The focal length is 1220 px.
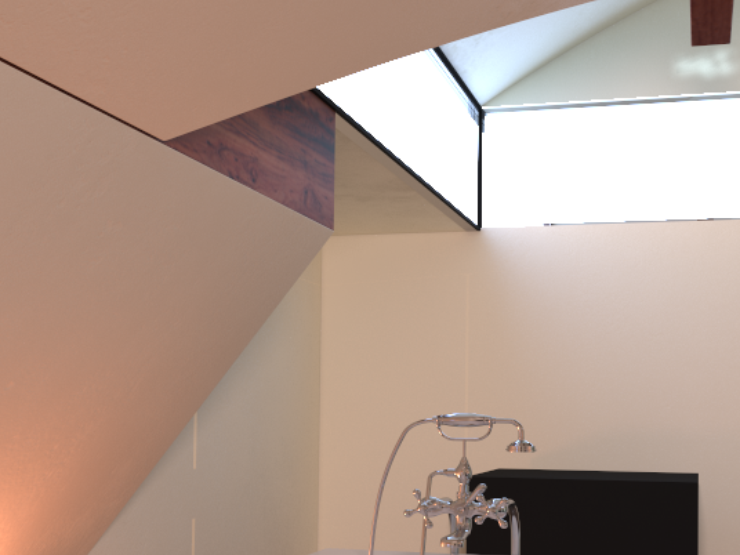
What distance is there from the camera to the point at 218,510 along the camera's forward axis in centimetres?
480

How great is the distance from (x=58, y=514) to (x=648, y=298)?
3304 millimetres

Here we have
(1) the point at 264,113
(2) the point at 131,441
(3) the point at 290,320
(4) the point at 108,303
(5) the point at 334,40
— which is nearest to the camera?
(5) the point at 334,40

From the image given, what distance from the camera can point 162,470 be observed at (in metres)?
4.29

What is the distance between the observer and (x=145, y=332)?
9.86 feet

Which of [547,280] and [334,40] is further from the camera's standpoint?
[547,280]

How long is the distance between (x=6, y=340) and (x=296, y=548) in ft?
11.4

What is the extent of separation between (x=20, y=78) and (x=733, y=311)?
4317 millimetres

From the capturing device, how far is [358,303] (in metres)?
6.13

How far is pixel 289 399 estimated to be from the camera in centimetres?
566

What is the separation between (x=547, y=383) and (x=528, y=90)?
1428 millimetres

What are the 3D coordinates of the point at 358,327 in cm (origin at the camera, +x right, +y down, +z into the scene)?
(-6, 25, 611)

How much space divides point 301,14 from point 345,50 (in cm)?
25

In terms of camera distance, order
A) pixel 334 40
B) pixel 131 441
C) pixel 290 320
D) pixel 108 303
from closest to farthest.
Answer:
pixel 334 40, pixel 108 303, pixel 131 441, pixel 290 320

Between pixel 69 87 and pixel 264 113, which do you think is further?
pixel 264 113

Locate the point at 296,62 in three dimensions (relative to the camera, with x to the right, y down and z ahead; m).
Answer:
(-0.15, -0.43, 2.48)

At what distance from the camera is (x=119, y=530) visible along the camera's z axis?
13.0 feet

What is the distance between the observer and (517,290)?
593cm

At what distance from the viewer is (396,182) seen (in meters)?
4.81

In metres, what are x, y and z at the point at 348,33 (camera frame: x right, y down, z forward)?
(-0.04, -0.48, 2.48)

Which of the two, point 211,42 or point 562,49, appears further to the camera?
point 562,49

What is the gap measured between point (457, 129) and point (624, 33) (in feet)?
3.16

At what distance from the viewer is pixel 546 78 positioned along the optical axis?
19.8 ft
